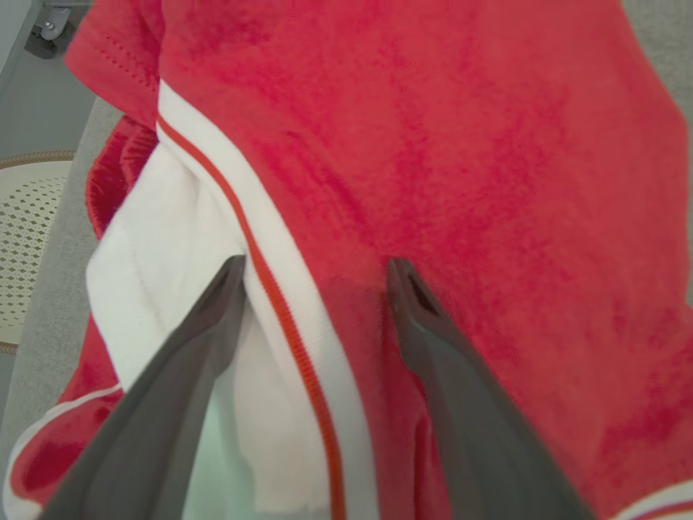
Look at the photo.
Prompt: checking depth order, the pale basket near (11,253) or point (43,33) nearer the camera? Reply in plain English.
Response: From the camera's viewpoint, the closer of the pale basket near (11,253) and point (43,33) is the pale basket near (11,253).

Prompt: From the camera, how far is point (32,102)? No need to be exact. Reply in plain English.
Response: In camera coordinates, point (32,102) has a depth of 571 millimeters.

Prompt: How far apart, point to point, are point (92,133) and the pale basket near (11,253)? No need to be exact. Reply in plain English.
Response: The vector from point (92,133) to the pale basket near (11,253) has a length of 493 millimeters.

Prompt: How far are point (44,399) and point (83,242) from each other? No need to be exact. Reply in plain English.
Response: Between point (44,399) and point (83,242), the distance is 71 millimeters.

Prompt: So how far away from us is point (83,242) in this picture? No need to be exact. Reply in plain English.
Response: The distance from the camera to point (83,242) is 148 millimeters.

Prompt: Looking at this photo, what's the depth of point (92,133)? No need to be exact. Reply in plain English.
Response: The z-distance from the camera to point (92,133) is 160 millimeters.

